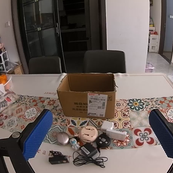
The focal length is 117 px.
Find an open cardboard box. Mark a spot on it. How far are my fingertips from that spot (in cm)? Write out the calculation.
Where the fingertips would meet: at (101, 108), depth: about 12.9 cm
Open cardboard box: at (86, 96), depth: about 44.3 cm
Ahead = object depth - fingertip depth = 44.3 - 12.9 = 31.4 cm
Right of the fingertips: about -5.4 cm
Down from the fingertips: about 3.8 cm
Straight-line distance = sqrt(ahead^2 + right^2 + down^2) = sqrt(31.4^2 + (-5.4)^2 + 3.8^2) = 32.1 cm
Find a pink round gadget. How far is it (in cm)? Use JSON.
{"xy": [88, 134], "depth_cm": 39.9}
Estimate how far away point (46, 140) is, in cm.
39.5
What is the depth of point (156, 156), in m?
0.32
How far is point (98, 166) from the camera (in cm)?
30.9
